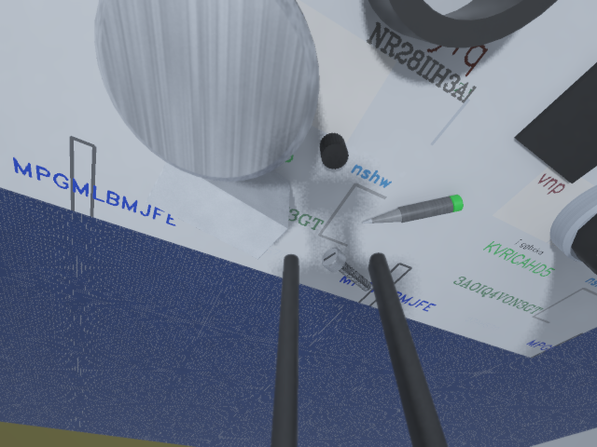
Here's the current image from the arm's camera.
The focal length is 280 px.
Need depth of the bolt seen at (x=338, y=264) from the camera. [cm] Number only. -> 27.2
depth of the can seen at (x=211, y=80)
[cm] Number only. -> 9.1
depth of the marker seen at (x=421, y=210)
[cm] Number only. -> 24.2
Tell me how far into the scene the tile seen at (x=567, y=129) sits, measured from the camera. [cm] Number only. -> 20.7
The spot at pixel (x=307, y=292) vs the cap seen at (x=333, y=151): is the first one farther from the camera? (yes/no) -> Yes.
